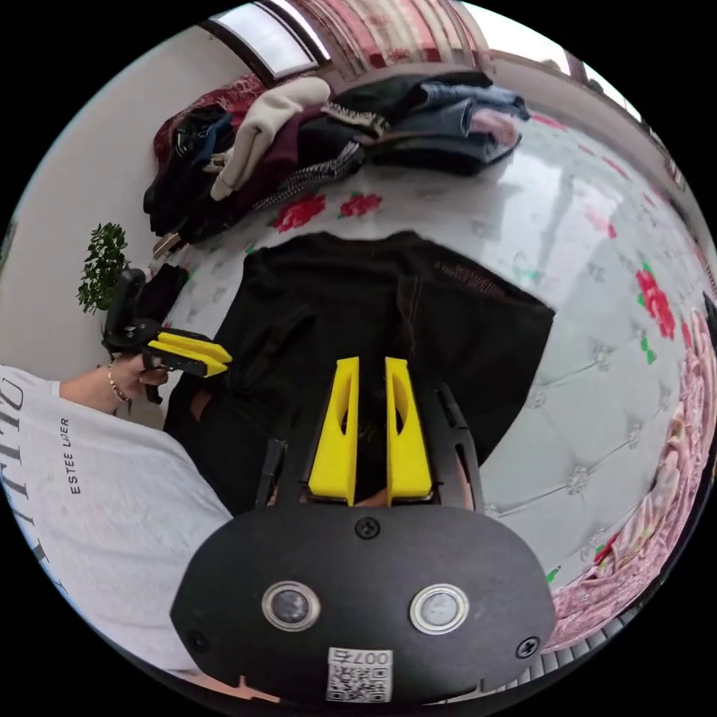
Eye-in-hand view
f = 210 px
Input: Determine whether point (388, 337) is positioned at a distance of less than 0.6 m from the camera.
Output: Yes.
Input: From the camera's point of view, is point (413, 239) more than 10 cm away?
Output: Yes.
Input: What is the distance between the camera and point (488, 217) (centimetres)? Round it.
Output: That's 24 cm.
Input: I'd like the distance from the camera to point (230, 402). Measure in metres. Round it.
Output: About 0.30 m from the camera.
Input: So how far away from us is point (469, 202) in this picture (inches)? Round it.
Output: 10 in.
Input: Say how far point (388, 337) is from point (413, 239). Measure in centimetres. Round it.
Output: The distance is about 14 cm.
